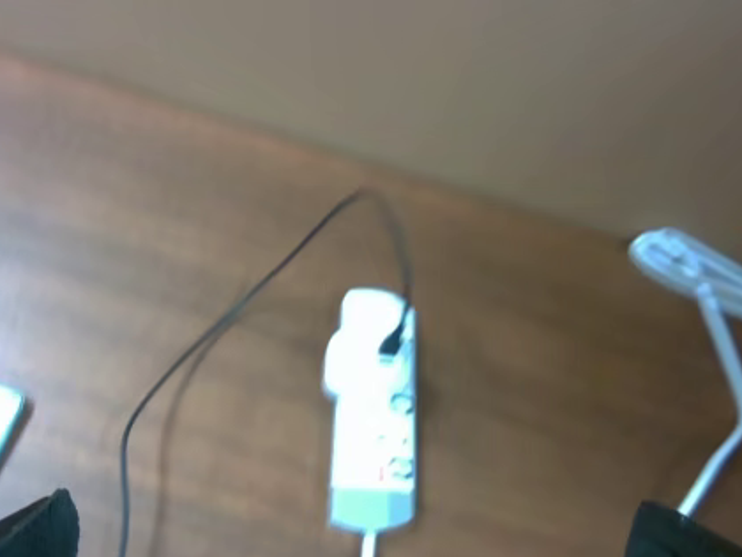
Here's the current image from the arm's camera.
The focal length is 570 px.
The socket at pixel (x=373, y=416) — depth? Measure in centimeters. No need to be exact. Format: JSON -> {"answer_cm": 47}
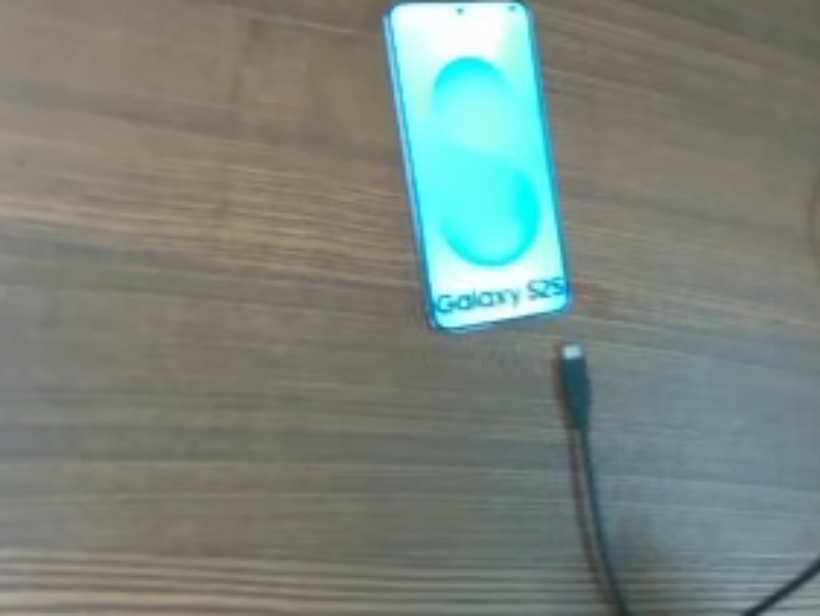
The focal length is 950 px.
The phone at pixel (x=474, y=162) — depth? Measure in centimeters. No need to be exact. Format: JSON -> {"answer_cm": 42}
